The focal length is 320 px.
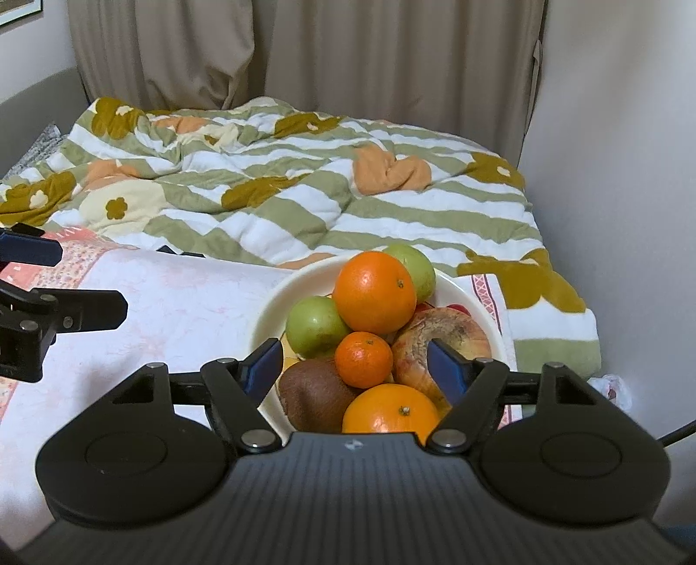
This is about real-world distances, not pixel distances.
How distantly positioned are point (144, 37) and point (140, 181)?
2.873 feet

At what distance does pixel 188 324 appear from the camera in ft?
0.884

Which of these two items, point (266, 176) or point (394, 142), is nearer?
point (266, 176)

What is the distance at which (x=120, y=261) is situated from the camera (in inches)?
12.48

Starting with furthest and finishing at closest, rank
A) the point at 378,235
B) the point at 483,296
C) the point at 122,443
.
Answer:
1. the point at 378,235
2. the point at 483,296
3. the point at 122,443

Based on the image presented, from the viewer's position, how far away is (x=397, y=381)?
204 millimetres

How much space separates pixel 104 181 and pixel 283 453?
998 mm

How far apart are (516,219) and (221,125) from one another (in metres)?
0.991

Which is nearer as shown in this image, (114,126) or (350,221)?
(350,221)

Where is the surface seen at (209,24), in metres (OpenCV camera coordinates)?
(-0.549, -0.948, 0.893)

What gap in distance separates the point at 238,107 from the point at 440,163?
845 mm

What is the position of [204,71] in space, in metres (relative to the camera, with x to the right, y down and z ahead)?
(-0.623, -0.838, 1.078)

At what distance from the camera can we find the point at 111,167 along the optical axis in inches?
29.81

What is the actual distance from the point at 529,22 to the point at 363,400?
1.314m

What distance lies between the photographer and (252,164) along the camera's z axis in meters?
0.844

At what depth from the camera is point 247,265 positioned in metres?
0.355

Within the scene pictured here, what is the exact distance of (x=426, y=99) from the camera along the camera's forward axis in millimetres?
1176

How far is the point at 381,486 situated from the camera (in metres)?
0.045

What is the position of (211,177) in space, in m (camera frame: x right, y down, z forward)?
(-0.366, -0.239, 0.769)

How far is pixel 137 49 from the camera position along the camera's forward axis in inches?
38.19

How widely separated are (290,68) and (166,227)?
2.948 ft

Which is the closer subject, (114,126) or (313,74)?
(114,126)

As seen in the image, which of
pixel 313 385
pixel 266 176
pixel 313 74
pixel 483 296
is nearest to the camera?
pixel 313 385
